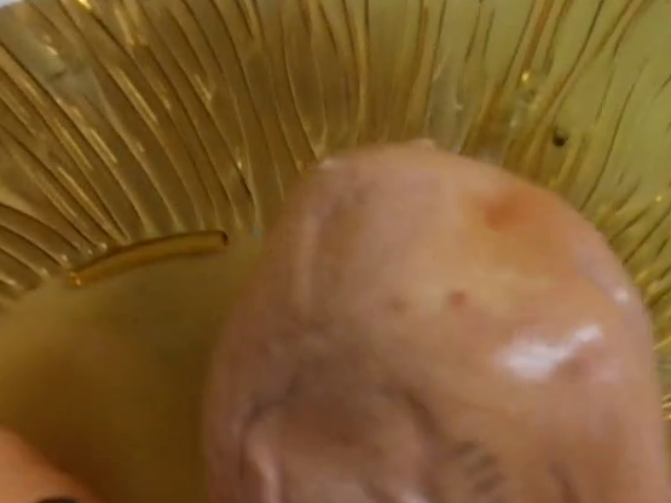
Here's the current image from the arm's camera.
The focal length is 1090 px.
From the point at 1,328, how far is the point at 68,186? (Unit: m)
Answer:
about 0.027 m
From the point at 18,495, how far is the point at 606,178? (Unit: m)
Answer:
about 0.103 m
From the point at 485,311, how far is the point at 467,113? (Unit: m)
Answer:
about 0.056 m
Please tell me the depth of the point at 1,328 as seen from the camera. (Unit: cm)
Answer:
about 18.2 cm
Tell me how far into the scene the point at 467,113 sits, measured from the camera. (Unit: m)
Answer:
about 0.176 m
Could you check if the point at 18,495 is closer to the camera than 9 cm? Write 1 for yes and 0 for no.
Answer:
0
